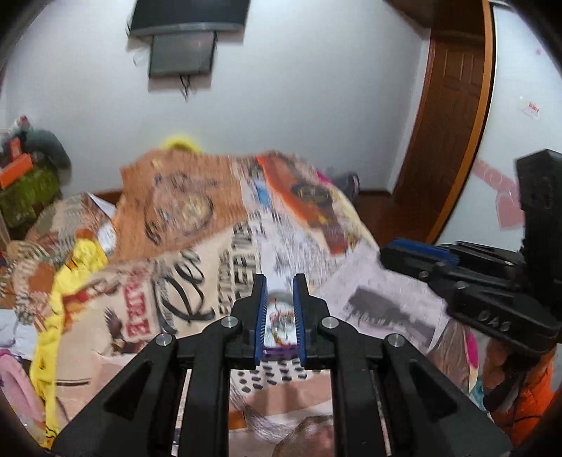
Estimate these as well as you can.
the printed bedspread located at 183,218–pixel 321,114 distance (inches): 54.7
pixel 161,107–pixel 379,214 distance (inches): 79.3
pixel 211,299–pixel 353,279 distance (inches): 9.9
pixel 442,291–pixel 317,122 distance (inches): 66.1
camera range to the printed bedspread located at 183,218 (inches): 22.3
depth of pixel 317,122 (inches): 60.1
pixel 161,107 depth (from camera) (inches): 42.0
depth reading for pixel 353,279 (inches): 14.9
